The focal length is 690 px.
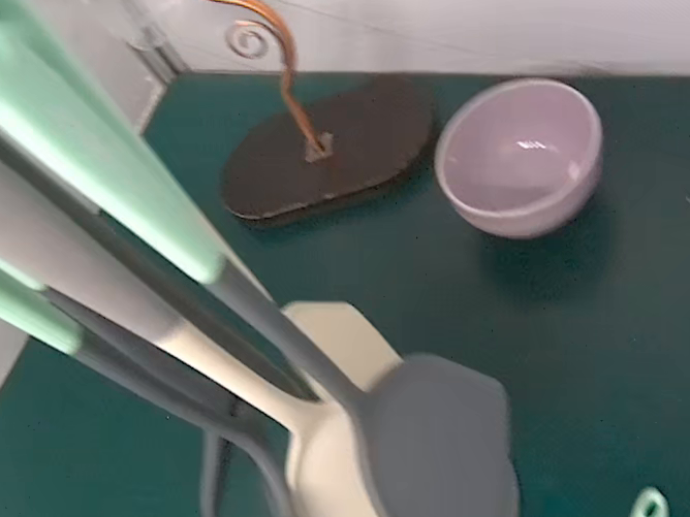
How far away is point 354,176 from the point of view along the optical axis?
2.087ft

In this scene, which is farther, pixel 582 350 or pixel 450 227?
pixel 450 227

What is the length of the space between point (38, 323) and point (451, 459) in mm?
215

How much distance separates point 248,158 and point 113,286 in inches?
20.06

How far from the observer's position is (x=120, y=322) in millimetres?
225

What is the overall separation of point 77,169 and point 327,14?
0.55 m

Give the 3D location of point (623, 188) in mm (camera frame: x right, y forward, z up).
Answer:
(211, 541, 49)

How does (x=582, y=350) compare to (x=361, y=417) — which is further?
(x=582, y=350)

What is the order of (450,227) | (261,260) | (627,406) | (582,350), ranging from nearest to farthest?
(627,406)
(582,350)
(450,227)
(261,260)

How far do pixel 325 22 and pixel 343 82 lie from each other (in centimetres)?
6.4

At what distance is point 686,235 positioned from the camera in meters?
0.50

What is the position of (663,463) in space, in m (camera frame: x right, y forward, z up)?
(0.194, 0.429, -0.118)

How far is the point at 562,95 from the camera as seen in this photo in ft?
1.75

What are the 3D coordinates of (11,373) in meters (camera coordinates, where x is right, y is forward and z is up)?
(-0.352, 0.716, -0.113)

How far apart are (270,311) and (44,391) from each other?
515 millimetres

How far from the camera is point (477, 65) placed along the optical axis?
0.67 meters

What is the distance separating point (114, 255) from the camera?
20.9 centimetres

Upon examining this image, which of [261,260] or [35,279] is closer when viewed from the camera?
[35,279]

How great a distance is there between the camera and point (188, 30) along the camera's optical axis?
31.57 inches

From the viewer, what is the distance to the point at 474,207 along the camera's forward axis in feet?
1.74

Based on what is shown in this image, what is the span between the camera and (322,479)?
1.097ft

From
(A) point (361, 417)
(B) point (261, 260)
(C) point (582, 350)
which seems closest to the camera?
(A) point (361, 417)

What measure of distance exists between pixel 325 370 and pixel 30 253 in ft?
0.46
